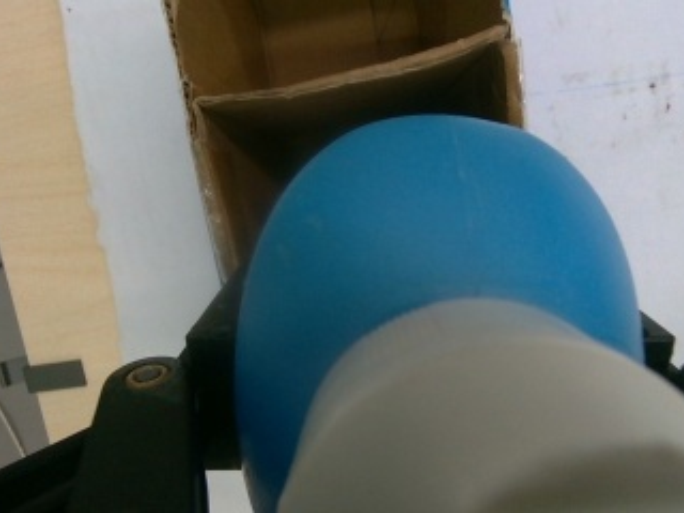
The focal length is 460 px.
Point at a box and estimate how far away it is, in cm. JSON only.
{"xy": [302, 69], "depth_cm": 29.7}
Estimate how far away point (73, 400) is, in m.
0.36
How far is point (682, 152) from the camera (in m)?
0.30
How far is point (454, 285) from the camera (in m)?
0.07
